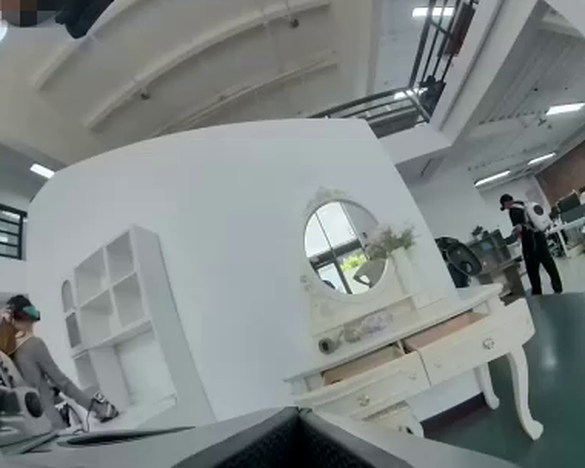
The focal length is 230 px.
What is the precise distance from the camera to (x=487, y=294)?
707 mm

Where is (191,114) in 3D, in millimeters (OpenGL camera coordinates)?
(-2133, 2622, -4741)

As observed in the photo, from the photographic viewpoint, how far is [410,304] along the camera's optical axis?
105.5 centimetres

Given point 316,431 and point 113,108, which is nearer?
point 316,431

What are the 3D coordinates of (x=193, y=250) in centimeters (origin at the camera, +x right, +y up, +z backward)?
(-65.8, -9.1, -148.8)

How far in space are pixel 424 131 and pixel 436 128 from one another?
19.8 cm

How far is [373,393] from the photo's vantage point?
51.3cm

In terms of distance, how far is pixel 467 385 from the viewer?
0.961 m

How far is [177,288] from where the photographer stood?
143.4 centimetres

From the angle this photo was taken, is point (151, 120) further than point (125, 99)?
Yes

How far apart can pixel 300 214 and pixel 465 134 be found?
314.5 centimetres

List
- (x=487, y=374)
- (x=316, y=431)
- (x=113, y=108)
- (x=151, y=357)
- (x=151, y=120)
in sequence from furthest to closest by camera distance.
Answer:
(x=151, y=120) > (x=113, y=108) > (x=151, y=357) > (x=487, y=374) > (x=316, y=431)

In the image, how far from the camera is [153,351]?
1.291 m

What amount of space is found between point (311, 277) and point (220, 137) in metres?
1.256

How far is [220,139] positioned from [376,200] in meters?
1.203

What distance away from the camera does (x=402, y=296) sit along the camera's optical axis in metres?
1.057

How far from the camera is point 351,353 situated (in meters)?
0.752

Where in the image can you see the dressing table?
(416, 345)
